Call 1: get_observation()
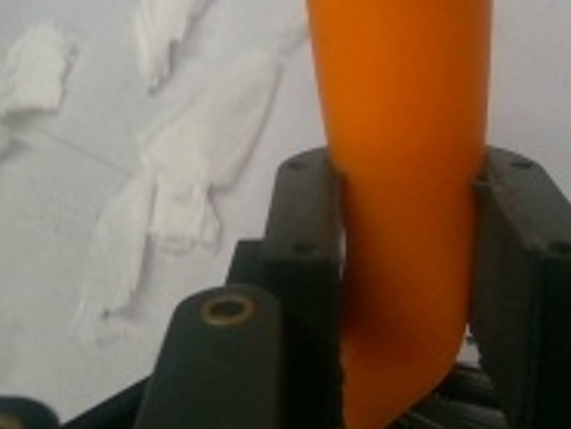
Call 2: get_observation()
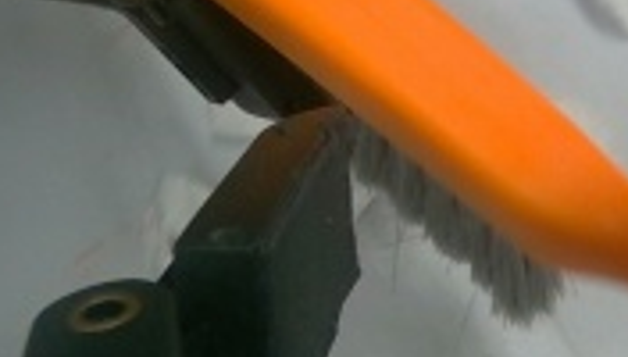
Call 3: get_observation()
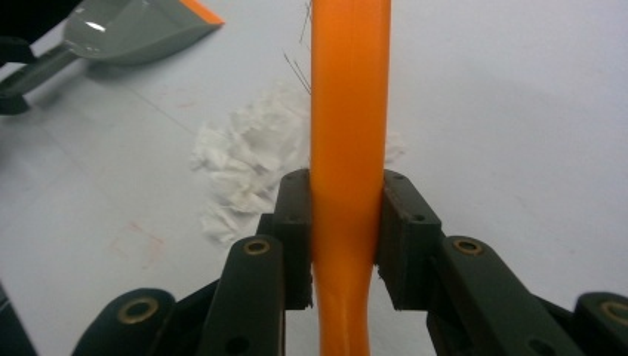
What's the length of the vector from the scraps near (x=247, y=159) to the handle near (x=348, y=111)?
Approximately 19.4 centimetres
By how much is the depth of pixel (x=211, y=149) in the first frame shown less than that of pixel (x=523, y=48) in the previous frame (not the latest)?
4.0 centimetres
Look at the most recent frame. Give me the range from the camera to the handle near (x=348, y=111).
Approximately 8.5 centimetres
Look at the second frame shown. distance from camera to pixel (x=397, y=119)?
Approximately 10.4 centimetres
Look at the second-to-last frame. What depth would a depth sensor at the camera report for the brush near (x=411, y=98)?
Approximately 10.2 centimetres
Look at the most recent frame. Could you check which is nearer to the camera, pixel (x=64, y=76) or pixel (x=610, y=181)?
Pixel (x=610, y=181)
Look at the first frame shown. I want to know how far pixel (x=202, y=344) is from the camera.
Approximately 6.7 centimetres
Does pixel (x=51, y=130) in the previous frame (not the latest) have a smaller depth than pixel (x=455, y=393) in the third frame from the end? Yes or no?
No
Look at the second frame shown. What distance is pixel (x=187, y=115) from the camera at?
Approximately 26.2 centimetres
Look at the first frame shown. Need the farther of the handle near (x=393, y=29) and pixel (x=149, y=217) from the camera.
Pixel (x=149, y=217)
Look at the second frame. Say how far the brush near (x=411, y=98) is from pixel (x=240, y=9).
Approximately 2.7 centimetres
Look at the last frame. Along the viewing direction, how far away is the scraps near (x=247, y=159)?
Approximately 26.9 centimetres
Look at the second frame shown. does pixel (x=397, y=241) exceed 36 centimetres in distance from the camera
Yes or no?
No
